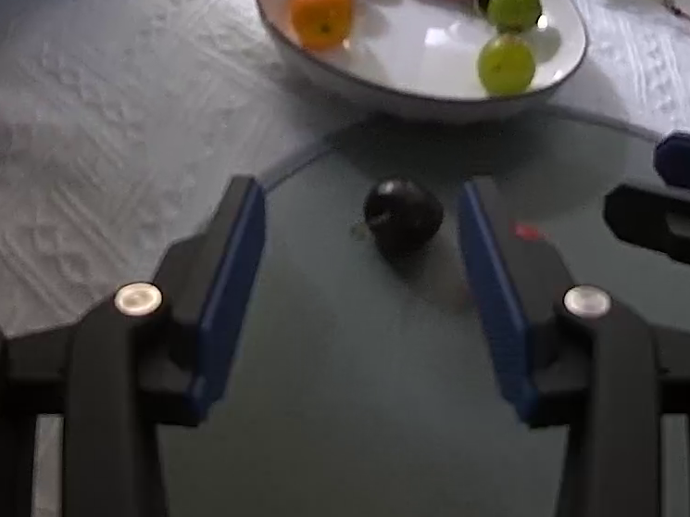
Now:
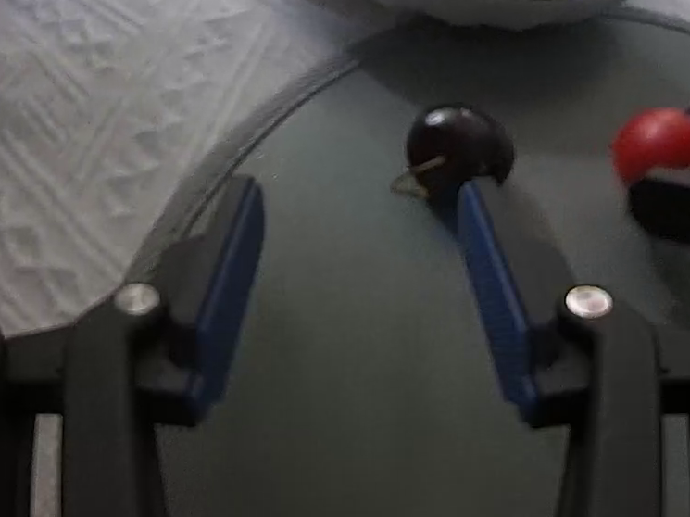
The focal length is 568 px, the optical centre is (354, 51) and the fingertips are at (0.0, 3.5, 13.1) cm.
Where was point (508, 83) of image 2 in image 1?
[449, 168]
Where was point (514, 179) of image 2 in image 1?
[448, 238]
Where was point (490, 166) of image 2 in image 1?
[424, 227]
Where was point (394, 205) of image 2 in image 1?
[355, 253]
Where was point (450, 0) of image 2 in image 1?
[405, 104]
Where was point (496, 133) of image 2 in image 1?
[430, 201]
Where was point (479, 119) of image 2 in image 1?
[418, 191]
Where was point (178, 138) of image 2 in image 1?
[194, 197]
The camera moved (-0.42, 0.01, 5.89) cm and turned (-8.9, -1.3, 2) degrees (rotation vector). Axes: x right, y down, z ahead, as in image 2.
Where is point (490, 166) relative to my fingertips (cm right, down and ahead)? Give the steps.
Match in image 1: (424, 227)
Lens distortion: small
Without the rotation = (424, 227) rotated by (8.9, 1.3, -2) degrees = (439, 132)
Shift in x = 439 − 490 = -51 px
Pixels from centre = 439 − 354 = 85 px
Depth = (focal length × move right − pixels from centre × move ahead) / shift = (568 × (-0.42) − 85 × 5.89) / (-51) = (-238.56 − 500.65) / (-51) = -739.21 / (-51) = 14.5 cm
Right of the camera = (x − centre x) × depth / focal length = (490 − 354) × 14.5 / 568 = 3.5 cm
Down from the camera = (y − centre y) × depth / focal length = (166 − 51) × 14.5 / 568 = 2.9 cm
From the fingertips = (right, down, depth) − fingertips = (3.5, 2.9, 14.5) − (0.0, 3.5, 13.1) = (3.5, -0.6, 1.4) cm
Between the fingers? maybe
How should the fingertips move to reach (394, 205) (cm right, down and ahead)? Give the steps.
Match in image 1: (355, 253)
Lens distortion: too large to triangulate
Depth ≈ 14.8 cm
Right of the camera = (x − centre x) × depth / focal length = (394 − 354) × 14.8 / 568 = 1.0 cm
Down from the camera = (y − centre y) × depth / focal length = (205 − 51) × 14.8 / 568 = 4.0 cm
From the fingertips = (right, down, depth) − fingertips = (1.0, 4.0, 14.8) − (0.0, 3.5, 13.1) = (1.0, 0.5, 1.7) cm
Between the fingers? no
